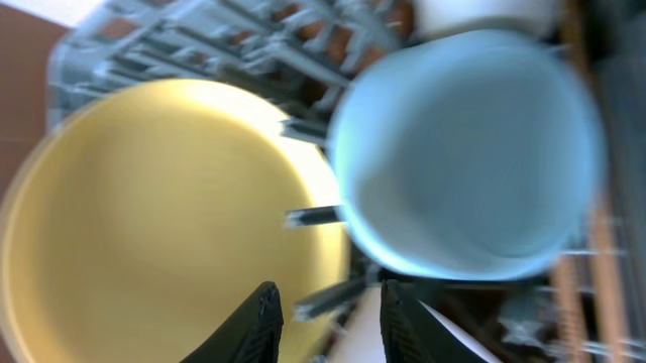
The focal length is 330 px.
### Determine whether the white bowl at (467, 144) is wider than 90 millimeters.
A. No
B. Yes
B

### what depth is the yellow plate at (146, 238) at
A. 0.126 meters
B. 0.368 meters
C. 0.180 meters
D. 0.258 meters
C

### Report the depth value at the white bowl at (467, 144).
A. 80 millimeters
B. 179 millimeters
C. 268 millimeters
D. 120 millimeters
D

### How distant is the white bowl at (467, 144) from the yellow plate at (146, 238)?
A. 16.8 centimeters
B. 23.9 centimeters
A

